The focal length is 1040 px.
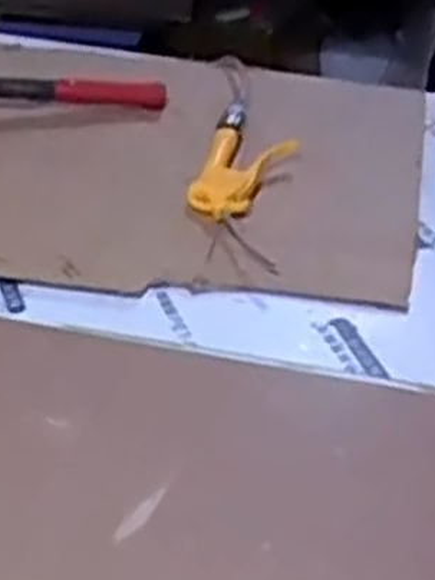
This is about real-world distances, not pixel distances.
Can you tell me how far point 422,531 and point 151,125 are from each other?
0.613 m

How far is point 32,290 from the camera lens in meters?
0.891

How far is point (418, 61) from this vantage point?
231.3cm

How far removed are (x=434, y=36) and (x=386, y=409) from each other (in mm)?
1620

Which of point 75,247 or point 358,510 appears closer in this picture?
point 358,510

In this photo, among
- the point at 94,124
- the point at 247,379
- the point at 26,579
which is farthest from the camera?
the point at 94,124

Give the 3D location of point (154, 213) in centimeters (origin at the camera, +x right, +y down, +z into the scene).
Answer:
(-6.0, -7.1, 100.5)

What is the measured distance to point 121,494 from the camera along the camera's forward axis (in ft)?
2.228

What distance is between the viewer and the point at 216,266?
0.925m

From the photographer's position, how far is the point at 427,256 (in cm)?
96.2

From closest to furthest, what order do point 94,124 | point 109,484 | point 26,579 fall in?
point 26,579
point 109,484
point 94,124

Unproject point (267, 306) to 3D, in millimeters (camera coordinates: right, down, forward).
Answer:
(42, 14, 888)

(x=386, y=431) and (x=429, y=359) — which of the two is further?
(x=429, y=359)

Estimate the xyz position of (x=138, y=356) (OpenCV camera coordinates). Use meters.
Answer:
(-0.061, 0.051, 0.805)

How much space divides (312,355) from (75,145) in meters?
0.404

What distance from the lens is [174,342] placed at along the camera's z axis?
33.16 inches

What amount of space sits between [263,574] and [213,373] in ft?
0.615

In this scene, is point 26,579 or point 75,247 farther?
point 75,247

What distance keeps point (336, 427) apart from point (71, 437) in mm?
186

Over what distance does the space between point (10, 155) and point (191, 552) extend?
0.568 metres

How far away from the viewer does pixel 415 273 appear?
36.71 inches

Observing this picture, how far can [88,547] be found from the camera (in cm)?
64.2

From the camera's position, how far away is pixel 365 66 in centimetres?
241.7
